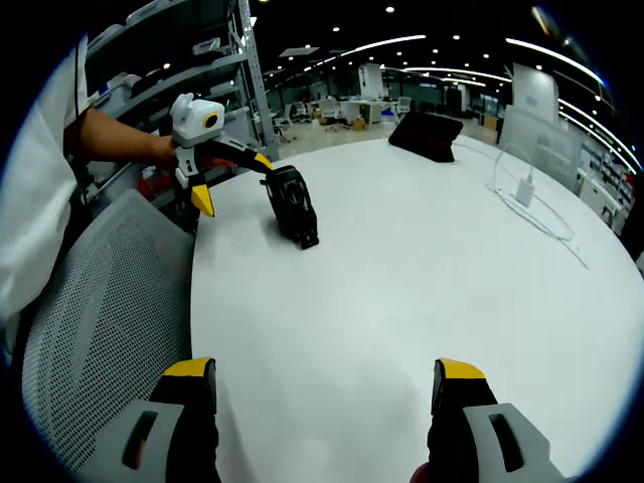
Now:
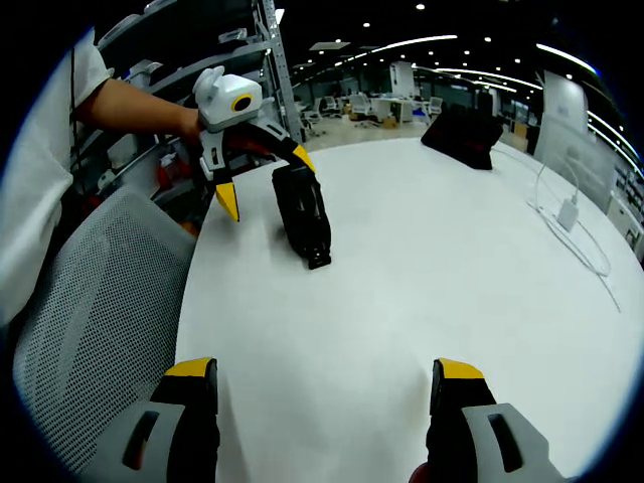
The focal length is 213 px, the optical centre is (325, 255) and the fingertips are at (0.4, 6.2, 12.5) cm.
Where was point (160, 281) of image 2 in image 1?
[166, 278]
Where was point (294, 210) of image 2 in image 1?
[287, 203]
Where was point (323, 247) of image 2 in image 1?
[312, 231]
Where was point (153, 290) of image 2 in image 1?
[159, 286]
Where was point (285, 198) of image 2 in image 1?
[279, 194]
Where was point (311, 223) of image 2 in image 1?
[300, 213]
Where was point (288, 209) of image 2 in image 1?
[282, 203]
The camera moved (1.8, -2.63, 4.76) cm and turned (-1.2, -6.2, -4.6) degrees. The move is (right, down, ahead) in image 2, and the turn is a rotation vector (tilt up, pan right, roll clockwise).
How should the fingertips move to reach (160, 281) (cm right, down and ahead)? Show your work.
In image 1: (166, 278)
Lens distortion: too large to triangulate
Estimated depth ≈ 22.3 cm
Right of the camera ≈ -22.3 cm
Down from the camera ≈ 3.5 cm
From the fingertips = (right, down, depth) - fingertips = (-22.3, 3.5, 22.3) - (0.4, 6.2, 12.5) = (-22.7, -2.7, 9.8) cm
Between the fingers? no
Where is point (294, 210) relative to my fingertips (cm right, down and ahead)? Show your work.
In image 1: (287, 203)
Lens distortion: small
Corrected for the turn = (287, 203) rotated by (1.2, 6.2, 4.6) degrees = (315, 197)
Shift in x = 315 - 294 = 21 px
Pixels from centre = 315 - 325 = -10 px
Depth = (focal length * move right - pixels from centre * move ahead) / shift = (213 * 1.8 - (-10) * 4.76) / 21 = (383.4 - (-47.6)) / 21 = 431 / 21 = 20.5 cm
Right of the camera = (x - centre x) * depth / focal length = (294 - 325) * 20.5 / 213 = -3.0 cm
Down from the camera = (y - centre y) * depth / focal length = (210 - 255) * 20.5 / 213 = -4.3 cm
From the fingertips = (right, down, depth) - fingertips = (-3.0, -4.3, 20.5) - (0.4, 6.2, 12.5) = (-3.4, -10.5, 8.0) cm
Between the fingers? no
